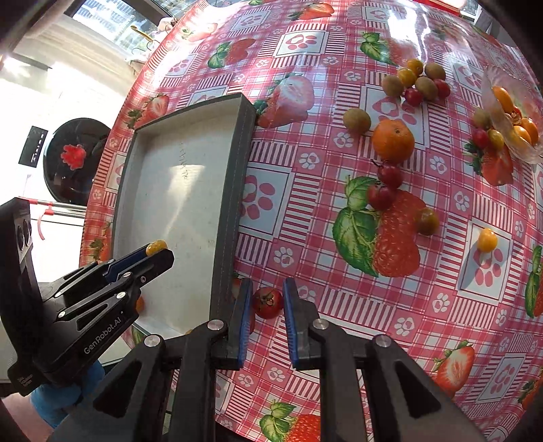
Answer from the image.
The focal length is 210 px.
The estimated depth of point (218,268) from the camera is 18.4 centimeters.
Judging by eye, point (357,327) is 15.8 centimeters from the camera.
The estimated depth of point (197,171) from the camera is 23.5 centimeters.
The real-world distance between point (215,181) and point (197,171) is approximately 3.4 centimeters.
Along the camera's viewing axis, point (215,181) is 22.3 centimeters out.
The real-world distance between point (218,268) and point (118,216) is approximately 20.5 centimeters.
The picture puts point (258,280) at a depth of 19.9 centimeters.
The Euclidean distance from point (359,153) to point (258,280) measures 15.6 centimeters.
